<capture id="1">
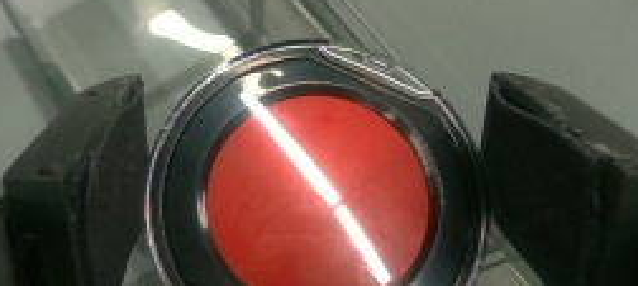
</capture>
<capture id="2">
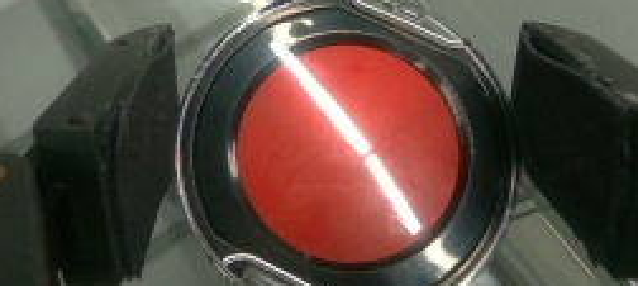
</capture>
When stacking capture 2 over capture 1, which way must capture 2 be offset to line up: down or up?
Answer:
down
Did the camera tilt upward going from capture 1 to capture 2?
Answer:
no
